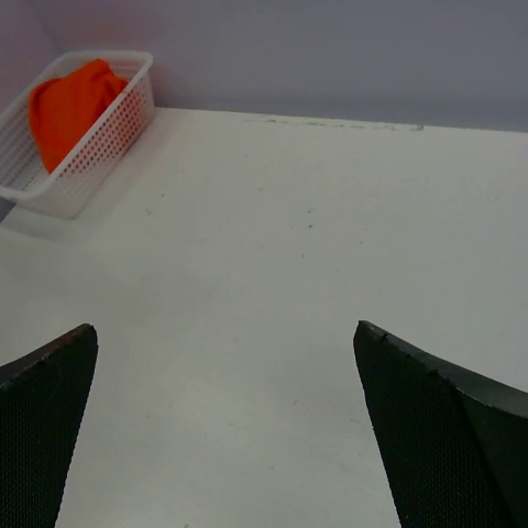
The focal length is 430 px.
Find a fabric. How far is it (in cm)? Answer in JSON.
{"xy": [65, 105], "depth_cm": 75.6}
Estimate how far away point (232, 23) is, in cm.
63.3
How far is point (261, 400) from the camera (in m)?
0.465
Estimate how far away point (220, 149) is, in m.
0.714
